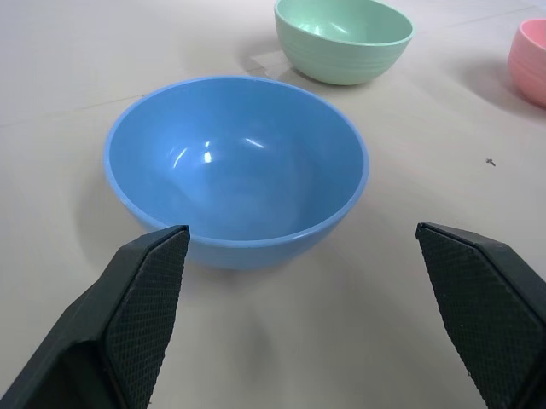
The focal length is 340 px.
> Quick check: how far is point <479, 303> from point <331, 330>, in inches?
3.8 inches
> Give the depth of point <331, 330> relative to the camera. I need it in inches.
6.3 inches
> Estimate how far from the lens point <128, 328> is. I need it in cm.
6.3 centimetres
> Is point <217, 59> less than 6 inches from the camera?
No
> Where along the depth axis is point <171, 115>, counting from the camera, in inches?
7.9 inches
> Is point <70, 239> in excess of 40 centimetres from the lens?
No
